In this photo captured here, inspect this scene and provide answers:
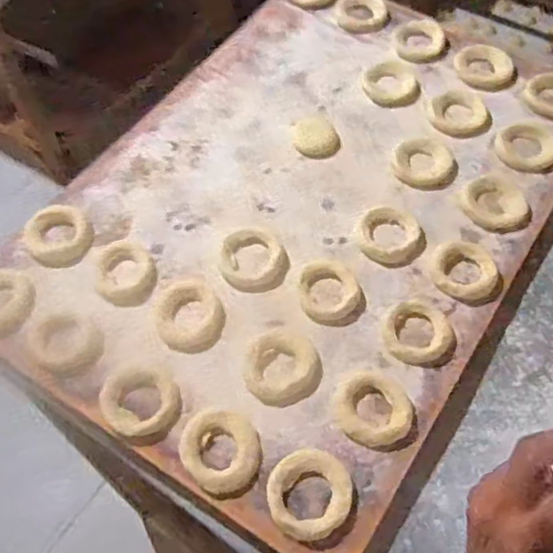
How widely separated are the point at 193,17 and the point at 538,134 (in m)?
1.650

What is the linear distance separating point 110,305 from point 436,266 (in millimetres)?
305

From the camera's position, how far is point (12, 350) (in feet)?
1.741

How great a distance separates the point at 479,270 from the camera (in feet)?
1.867

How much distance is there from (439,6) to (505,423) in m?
1.677

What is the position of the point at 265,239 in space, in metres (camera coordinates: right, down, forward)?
(-0.010, -0.036, 0.591)

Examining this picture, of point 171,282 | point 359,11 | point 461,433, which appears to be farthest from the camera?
point 359,11

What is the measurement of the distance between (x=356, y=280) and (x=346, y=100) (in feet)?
0.790

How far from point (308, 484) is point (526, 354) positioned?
0.237m

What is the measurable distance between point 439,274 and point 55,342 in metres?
0.351

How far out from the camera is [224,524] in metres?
0.468

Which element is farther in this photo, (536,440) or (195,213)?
(195,213)

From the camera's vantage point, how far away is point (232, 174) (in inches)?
25.32

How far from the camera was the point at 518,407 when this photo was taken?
52.2 cm

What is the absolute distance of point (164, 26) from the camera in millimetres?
2037

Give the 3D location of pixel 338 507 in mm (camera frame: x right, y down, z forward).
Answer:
(48, 176, 460)

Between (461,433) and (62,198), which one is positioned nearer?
(461,433)

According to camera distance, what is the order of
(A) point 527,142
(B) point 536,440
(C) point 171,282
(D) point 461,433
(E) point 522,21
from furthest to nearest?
(E) point 522,21 → (A) point 527,142 → (C) point 171,282 → (D) point 461,433 → (B) point 536,440

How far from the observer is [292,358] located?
0.527 metres

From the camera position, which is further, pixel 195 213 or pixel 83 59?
pixel 83 59

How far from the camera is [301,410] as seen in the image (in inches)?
19.93

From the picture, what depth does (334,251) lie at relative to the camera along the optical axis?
1.934 feet

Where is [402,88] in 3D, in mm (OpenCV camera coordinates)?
(145, -216, 692)
